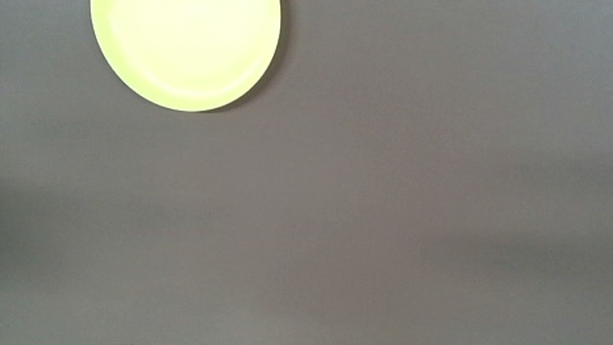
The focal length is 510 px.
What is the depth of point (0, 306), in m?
0.612
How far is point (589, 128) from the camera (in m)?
0.496
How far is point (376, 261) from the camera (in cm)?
55.5
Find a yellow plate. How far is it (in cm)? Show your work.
Location: (186, 7)
Endpoints: (91, 9), (279, 9)
Apparent size = 279 - 91 = 188 px
Real size ~ 18.3 cm
Depth = focal length * real size / apparent size = 510 * 18.3 / 188 = 49.6 cm
